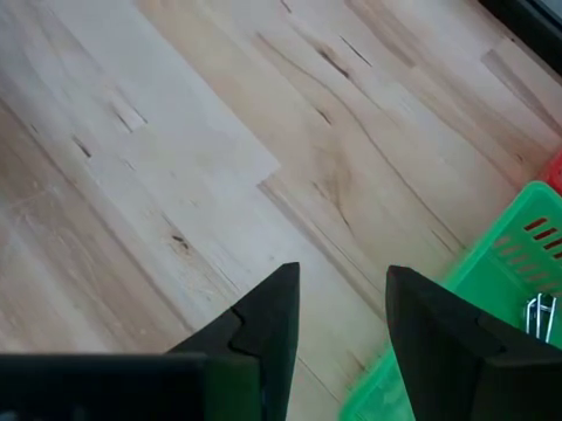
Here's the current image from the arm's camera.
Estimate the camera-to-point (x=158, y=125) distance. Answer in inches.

9.1 inches

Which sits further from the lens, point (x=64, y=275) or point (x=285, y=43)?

point (x=285, y=43)

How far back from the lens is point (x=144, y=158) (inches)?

8.8 inches

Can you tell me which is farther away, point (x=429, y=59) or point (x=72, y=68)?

point (x=429, y=59)

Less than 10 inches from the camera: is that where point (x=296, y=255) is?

yep

